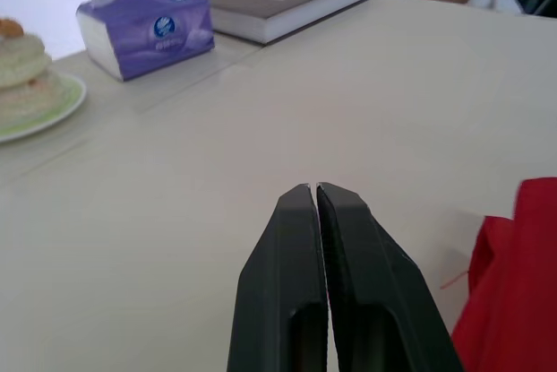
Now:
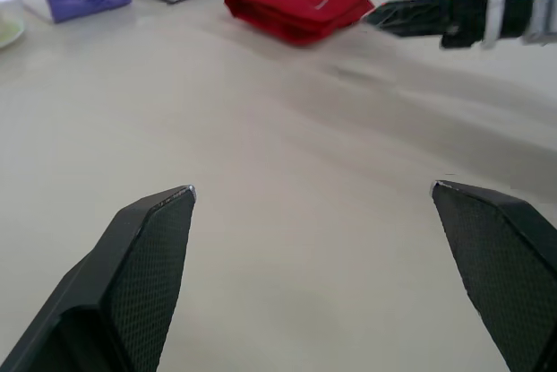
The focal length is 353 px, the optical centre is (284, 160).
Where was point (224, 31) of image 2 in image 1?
[338, 86]
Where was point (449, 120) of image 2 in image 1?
out of view
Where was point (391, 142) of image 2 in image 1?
out of view
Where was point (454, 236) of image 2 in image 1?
on the gripper
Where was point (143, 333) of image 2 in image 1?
on the gripper
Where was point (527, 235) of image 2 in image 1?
on the gripper
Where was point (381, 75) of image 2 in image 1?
out of view
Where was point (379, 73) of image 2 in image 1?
out of view
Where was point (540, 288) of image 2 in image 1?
on the gripper
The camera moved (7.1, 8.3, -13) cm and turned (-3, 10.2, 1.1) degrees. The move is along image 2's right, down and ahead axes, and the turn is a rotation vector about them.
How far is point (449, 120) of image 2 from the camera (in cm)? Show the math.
In image 1: out of view, so can't triangulate
Depth by eye: about 34.3 cm
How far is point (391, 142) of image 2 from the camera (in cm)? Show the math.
In image 1: out of view, so can't triangulate
Depth by eye: about 31.1 cm
